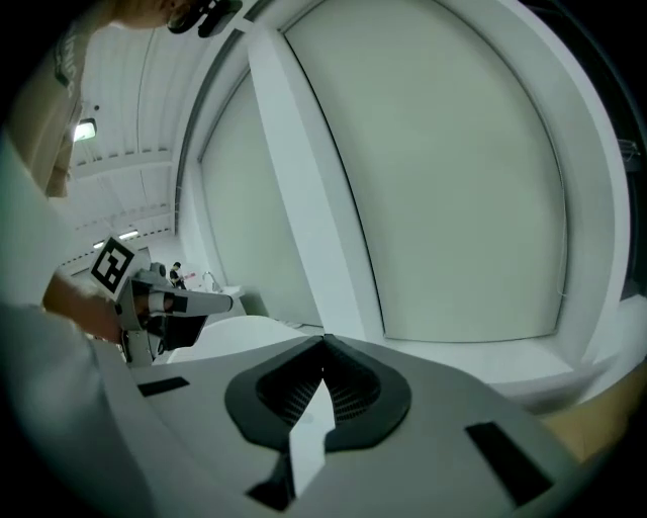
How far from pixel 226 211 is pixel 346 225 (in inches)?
49.69

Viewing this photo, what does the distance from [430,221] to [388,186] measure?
0.187m

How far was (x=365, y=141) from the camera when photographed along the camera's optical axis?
1.588ft

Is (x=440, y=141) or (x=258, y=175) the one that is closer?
(x=440, y=141)

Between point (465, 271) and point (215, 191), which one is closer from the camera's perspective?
point (465, 271)

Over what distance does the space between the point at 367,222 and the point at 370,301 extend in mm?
324

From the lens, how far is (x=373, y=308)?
618mm

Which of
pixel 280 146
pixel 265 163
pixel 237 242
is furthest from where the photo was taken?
pixel 237 242

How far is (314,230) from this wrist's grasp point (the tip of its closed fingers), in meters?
0.462

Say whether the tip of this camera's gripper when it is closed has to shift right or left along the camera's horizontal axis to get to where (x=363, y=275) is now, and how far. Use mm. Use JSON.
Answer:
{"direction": "right", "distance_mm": 155}

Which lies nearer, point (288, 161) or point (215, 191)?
point (288, 161)

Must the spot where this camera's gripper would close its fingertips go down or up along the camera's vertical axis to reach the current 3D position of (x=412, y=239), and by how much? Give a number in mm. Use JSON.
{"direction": "up", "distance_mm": 127}

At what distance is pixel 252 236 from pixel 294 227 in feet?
2.206

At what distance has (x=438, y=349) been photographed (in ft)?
1.646

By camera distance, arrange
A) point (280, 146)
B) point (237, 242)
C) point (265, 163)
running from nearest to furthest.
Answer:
1. point (280, 146)
2. point (265, 163)
3. point (237, 242)

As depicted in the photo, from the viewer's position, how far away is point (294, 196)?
0.548m

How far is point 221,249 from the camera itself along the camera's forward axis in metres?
1.513

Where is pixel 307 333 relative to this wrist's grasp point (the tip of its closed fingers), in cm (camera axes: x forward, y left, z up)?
(82.5, 10.6, -41.9)

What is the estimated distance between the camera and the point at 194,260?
6.496 feet

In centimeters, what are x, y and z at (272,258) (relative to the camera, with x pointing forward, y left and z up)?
(102.3, 36.4, 1.2)

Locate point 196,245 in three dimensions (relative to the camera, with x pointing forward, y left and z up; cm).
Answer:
(170.8, 173.2, 20.0)

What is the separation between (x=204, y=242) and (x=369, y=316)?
189.2 centimetres

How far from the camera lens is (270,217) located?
0.918 meters

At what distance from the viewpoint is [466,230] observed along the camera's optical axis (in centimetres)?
38.3

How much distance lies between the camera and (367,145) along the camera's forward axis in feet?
1.592

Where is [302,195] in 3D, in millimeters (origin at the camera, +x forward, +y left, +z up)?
(526, 81, 233)

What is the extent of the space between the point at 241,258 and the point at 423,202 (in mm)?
1399
